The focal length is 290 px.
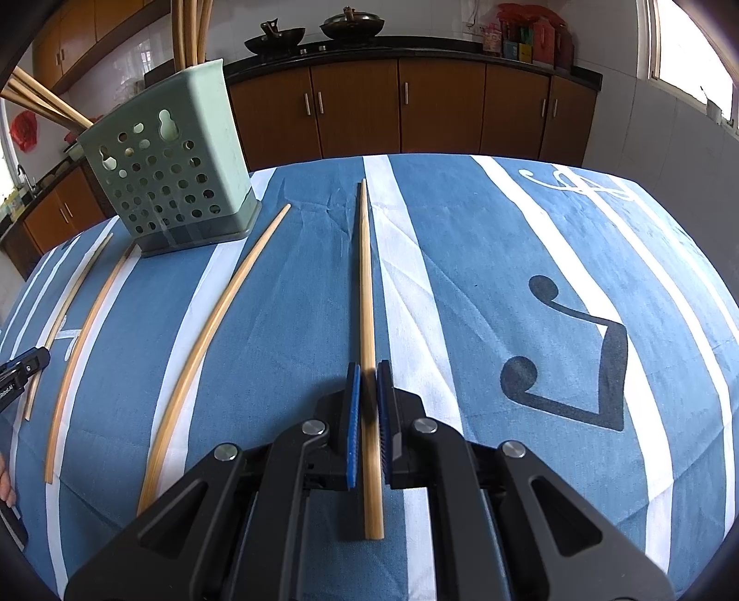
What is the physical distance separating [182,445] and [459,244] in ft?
0.689

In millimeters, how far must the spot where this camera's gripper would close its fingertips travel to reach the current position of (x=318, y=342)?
35

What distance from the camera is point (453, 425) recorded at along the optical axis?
0.112 metres

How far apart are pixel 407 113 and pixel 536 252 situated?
1.228 meters

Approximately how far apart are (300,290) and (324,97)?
123.0 cm

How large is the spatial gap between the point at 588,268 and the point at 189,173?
1.008ft

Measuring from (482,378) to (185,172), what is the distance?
23.1 cm

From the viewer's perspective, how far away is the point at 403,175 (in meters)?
0.264

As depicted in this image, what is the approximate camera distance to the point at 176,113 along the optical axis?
122 millimetres

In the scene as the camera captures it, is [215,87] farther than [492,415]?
Yes

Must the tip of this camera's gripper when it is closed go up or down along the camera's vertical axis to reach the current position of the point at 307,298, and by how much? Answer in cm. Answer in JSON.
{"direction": "up", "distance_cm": 3.8}

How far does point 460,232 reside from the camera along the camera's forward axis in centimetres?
20.1

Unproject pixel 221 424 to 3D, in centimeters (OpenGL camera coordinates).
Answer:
(-7.2, -6.0, -11.6)

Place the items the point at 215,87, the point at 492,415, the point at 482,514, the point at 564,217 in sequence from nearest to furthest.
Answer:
the point at 482,514 < the point at 492,415 < the point at 215,87 < the point at 564,217

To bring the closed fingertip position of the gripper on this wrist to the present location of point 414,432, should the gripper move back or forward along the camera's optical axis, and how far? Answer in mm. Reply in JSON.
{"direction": "back", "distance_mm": 53}

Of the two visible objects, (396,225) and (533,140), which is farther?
(533,140)

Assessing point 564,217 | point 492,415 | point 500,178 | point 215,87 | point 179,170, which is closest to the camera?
point 492,415

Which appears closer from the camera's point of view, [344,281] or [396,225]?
[344,281]

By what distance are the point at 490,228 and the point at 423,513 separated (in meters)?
0.195

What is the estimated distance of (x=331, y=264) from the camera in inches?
7.21

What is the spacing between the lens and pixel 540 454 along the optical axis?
9.8cm

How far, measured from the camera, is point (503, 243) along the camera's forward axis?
0.627 ft

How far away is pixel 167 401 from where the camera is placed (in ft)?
0.401

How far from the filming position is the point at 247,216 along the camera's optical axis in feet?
0.710

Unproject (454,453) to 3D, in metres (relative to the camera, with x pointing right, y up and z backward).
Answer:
(0.023, -0.041, -0.066)

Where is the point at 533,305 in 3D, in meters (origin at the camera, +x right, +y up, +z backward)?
(0.099, -0.003, -0.152)

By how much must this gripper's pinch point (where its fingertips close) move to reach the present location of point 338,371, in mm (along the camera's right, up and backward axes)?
(-16, 2, -5)
